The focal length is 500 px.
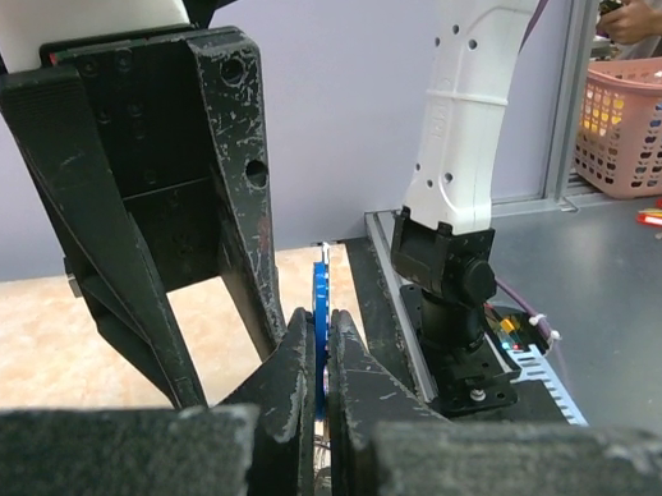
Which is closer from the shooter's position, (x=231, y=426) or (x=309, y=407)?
(x=231, y=426)

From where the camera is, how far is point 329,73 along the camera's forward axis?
2.256ft

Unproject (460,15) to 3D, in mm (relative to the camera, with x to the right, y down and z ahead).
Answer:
(94, -168, 364)

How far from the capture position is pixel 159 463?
32mm

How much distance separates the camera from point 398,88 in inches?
27.83

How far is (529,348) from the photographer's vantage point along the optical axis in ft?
1.680

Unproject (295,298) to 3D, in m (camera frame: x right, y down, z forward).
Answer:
(-0.044, 0.063, 0.623)

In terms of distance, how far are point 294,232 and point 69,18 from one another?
26.36 inches

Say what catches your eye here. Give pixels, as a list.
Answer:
- blue key (318, 286)

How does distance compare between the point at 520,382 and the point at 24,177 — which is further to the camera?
the point at 24,177

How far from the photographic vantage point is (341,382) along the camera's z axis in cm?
9.3

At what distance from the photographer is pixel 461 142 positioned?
0.392 m

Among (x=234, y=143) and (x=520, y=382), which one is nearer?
(x=234, y=143)

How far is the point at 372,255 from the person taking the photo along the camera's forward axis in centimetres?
71.8

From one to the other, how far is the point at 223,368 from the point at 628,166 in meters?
0.632

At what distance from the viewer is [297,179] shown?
758mm

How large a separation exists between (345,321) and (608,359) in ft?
1.480

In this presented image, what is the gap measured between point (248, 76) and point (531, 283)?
0.534m
